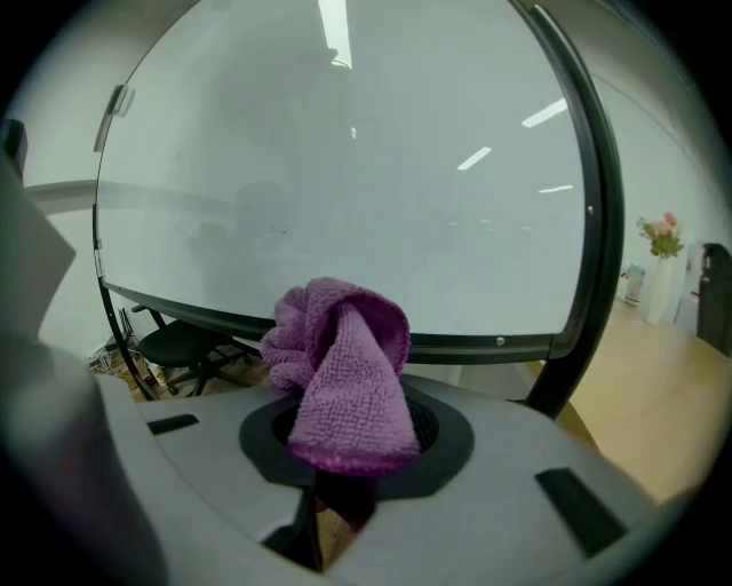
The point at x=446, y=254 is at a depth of 220 mm.
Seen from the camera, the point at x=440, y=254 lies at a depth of 222 mm.
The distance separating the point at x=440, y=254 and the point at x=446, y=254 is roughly 8 mm.
